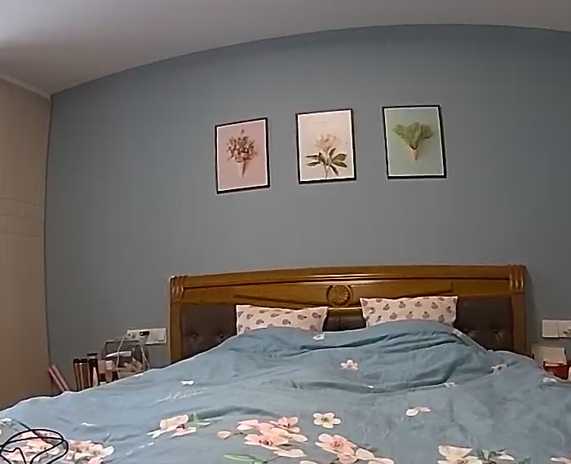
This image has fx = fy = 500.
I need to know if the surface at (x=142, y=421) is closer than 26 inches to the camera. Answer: no
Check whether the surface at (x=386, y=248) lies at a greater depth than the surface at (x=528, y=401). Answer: yes
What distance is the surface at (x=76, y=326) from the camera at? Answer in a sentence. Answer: It's roughly 111.6 inches from the lens.
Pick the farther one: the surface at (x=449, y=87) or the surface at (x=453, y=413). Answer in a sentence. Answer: The surface at (x=449, y=87), it's more distant.
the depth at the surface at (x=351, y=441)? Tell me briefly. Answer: Looks like 35.2 inches.
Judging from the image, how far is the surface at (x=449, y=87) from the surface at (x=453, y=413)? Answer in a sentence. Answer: The distance is about 74.3 inches.
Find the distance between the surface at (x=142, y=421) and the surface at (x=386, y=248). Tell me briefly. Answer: About 64.6 inches apart.
